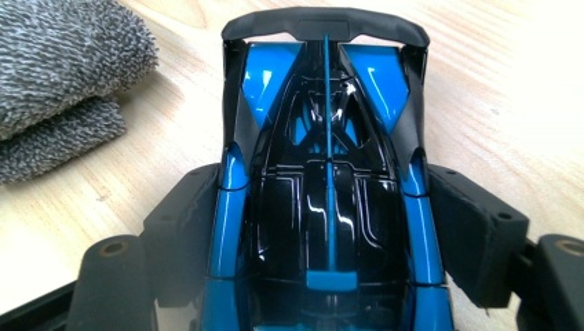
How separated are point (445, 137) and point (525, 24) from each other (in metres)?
0.08

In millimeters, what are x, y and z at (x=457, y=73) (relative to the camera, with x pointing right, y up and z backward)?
(75, 41, -135)

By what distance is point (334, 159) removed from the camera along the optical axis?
0.07 metres

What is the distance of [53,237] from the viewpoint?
109 mm

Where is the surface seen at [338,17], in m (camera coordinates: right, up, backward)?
(0.013, 0.042, -0.084)

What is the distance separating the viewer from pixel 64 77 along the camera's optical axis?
0.329 ft

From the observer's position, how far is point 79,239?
0.11 metres

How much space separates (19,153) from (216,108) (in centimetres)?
7.2

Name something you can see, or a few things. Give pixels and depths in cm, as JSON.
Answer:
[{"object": "blue-and-black toy car", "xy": [324, 171], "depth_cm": 7.2}]

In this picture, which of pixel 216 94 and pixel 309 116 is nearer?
pixel 309 116

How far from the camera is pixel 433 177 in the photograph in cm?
7.8

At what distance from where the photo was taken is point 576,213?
0.11m

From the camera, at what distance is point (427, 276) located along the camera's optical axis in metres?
0.07

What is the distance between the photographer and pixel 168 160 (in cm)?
12.1

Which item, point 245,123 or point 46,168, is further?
point 46,168

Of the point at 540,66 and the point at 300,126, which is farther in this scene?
the point at 540,66

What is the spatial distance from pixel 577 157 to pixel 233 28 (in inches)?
5.40

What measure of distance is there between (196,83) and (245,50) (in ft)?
0.18
